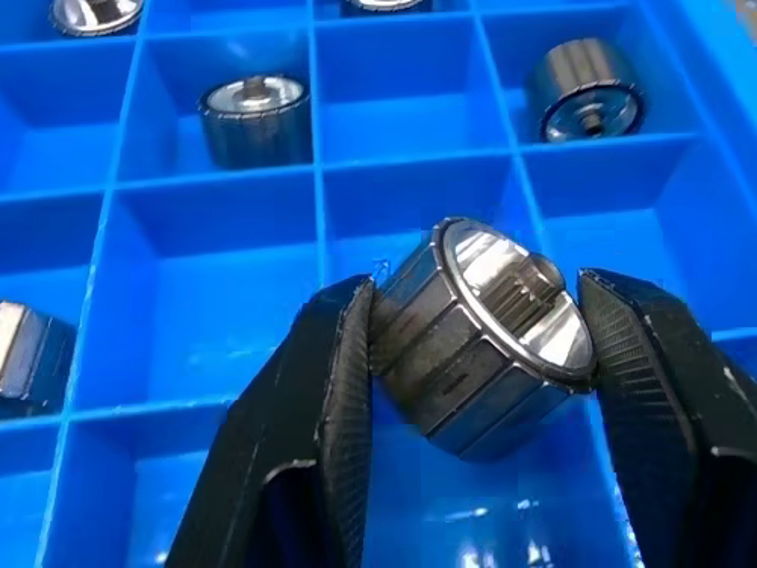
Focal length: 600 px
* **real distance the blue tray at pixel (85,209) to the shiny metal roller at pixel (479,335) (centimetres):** 11.2
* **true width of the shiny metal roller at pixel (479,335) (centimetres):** 3.7
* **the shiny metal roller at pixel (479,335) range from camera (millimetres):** 92
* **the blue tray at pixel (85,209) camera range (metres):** 0.150
